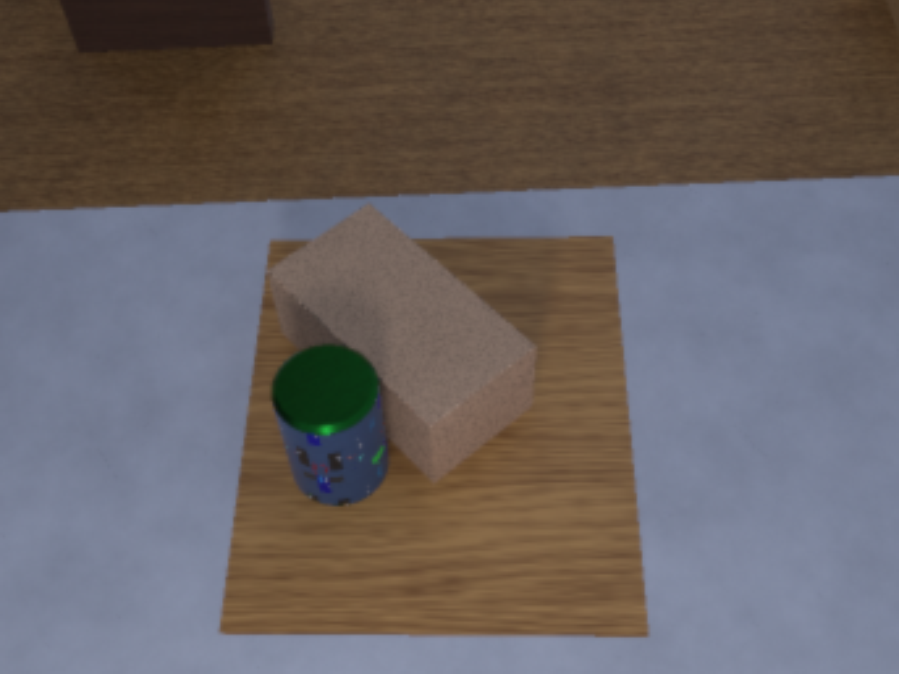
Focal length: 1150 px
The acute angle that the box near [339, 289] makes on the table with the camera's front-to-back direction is 40 degrees.
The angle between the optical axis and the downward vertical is 36 degrees.
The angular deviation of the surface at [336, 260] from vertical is 90 degrees.
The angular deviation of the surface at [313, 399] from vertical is 90 degrees.
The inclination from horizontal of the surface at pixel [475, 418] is 90 degrees.
